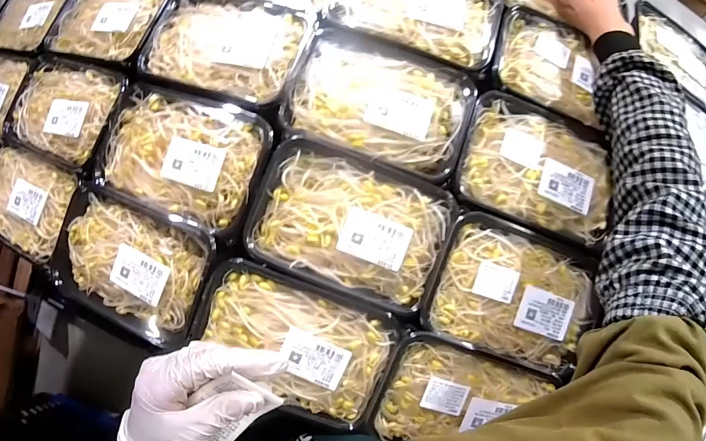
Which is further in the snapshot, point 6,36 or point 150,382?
point 6,36

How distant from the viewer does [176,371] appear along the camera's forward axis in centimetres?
21.7

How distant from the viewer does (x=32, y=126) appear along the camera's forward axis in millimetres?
376

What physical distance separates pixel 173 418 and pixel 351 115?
0.30m

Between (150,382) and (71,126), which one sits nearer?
(150,382)

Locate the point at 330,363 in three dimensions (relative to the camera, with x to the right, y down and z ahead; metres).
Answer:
(-0.020, 0.128, 0.354)

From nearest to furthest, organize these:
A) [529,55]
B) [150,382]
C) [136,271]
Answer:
[150,382], [136,271], [529,55]

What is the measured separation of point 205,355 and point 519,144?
0.33m

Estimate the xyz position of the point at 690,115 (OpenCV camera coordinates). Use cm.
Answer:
(44.5, -14.0, 39.1)

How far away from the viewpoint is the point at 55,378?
137.7 cm

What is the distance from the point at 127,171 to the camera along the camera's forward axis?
37.7 cm

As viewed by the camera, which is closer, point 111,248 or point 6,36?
point 111,248

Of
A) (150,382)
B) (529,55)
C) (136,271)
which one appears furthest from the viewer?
(529,55)

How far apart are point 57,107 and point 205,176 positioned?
22.4cm

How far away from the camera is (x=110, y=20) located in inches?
15.36

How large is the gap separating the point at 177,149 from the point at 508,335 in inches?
14.38

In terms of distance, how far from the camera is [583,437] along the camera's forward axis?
17.2 cm

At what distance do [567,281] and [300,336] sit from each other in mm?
262

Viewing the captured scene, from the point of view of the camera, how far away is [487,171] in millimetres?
387

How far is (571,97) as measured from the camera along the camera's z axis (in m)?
0.38

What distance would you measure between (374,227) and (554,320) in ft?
0.65

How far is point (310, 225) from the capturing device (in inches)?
14.63

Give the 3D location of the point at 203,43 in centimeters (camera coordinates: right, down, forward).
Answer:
(-15.8, -19.0, 39.0)
